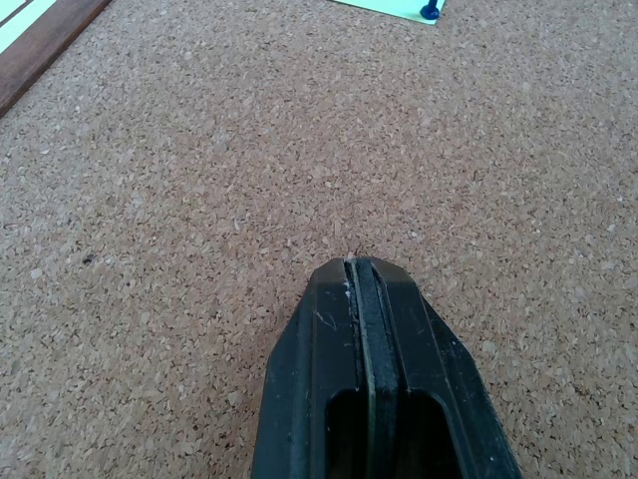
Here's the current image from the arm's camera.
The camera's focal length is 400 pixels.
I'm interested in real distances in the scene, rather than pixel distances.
The point at (395, 358) is how far from the point at (222, 81)? A rough figure will do. Spell it out. -> Five inches
the point at (395, 358) vs the point at (215, 270), which is further away -> The point at (215, 270)
what is distance of the point at (101, 350) to the camera
A rough figure will do. Spell it out. -> Four inches
Depth of the point at (31, 279) from the viewer? A rough figure will do. Spell it out. -> Four inches
